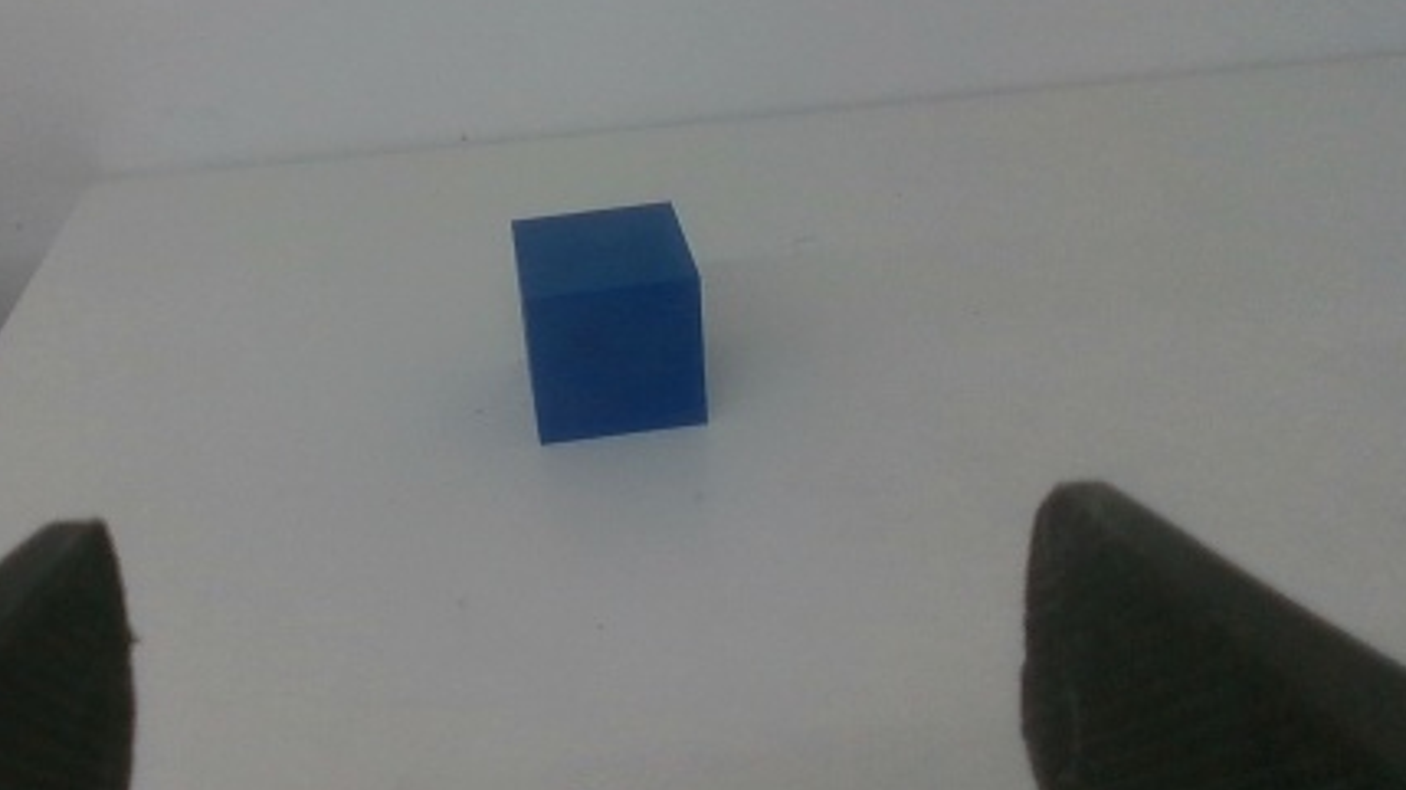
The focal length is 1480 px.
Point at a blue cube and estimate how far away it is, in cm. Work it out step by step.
Location: (611, 280)
Edge pixels: (600, 210), (627, 431)
Size in pixels = √((627 - 600)² + (431 - 210)²) = 223 px
Physical size ≈ 6.7 cm
Depth = focal length · physical size / size in pixels = 1480 · 6.7 / 223 = 44.5 cm
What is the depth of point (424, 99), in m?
0.64
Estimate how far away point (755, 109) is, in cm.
64.3
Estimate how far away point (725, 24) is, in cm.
62.4
